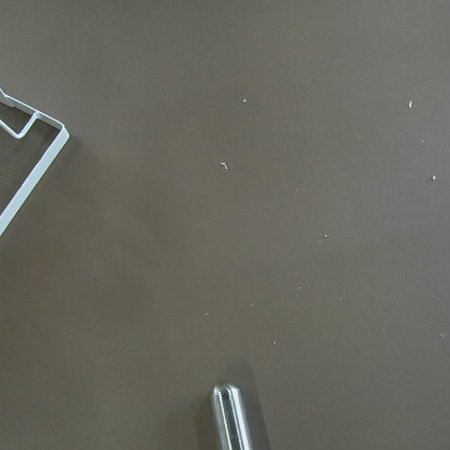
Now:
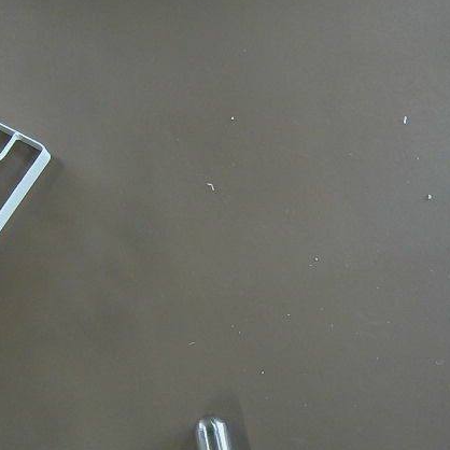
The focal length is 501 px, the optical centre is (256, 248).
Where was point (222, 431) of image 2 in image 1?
[236, 396]
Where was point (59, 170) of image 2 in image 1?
[77, 148]
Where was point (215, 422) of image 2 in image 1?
[230, 388]
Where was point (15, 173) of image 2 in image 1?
[35, 151]
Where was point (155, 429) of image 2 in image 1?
[171, 395]
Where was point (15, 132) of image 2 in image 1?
[36, 111]
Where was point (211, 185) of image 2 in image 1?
[224, 164]
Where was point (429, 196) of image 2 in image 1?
[433, 177]
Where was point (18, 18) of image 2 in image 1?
[37, 3]
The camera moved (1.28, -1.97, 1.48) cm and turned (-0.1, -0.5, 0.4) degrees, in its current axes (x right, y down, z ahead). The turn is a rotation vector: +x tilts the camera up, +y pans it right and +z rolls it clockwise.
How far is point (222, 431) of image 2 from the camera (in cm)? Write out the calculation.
Match in image 1: (236, 396)
Lens distortion: small
Corrected for the turn = (236, 396) rotated by (0.1, 0.5, -0.4) degrees = (241, 395)
Disparity in y = 395 - 431 = -36 px
Pixels from centre = 395 - 248 = 147 px
Depth = (focal length · move down - pixels from centre · move ahead) / disparity = (501 · (-1.97) - 147 · 1.48) / (-36) = (-986.97 - 217.56) / (-36) = -1204.53 / (-36) = 33.5 cm
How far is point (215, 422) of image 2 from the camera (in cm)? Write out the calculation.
Match in image 1: (230, 388)
Lens distortion: small
Corrected for the turn = (230, 388) rotated by (0.1, 0.5, -0.4) degrees = (235, 387)
Disparity in y = 387 - 422 = -35 px
Pixels from centre = 387 - 248 = 139 px
Depth = (focal length · move down - pixels from centre · move ahead) / disparity = (501 · (-1.97) - 139 · 1.48) / (-35) = (-986.97 - 205.72) / (-35) = -1192.69 / (-35) = 34.1 cm
